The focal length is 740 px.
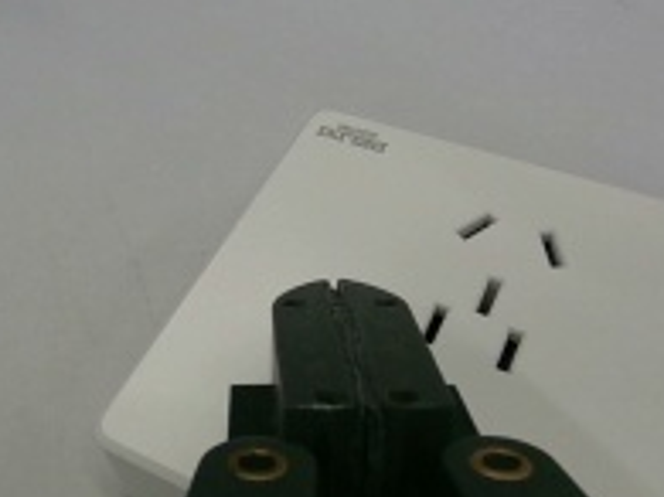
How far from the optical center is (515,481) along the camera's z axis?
0.06 m

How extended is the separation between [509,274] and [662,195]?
0.06m

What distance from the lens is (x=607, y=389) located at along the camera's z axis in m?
0.12

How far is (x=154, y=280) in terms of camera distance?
163 mm

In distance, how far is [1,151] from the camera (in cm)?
19.2

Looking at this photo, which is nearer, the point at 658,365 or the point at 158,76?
the point at 658,365

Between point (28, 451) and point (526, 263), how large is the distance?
0.10m

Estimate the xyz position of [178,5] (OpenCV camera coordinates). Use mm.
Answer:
(-48, -76, 232)

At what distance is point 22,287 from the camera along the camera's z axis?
0.16 meters

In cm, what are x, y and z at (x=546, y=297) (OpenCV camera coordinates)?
(3.6, 0.8, 12.8)

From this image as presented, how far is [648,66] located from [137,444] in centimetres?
16.5

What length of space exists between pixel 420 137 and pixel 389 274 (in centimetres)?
3.5

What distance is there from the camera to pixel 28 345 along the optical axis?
15.3 centimetres

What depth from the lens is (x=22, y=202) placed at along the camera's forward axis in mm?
179

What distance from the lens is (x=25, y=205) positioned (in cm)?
17.9

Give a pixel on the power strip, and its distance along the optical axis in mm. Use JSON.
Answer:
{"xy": [641, 348], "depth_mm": 121}

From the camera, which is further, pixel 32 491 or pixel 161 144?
pixel 161 144

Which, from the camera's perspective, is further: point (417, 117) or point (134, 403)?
point (417, 117)
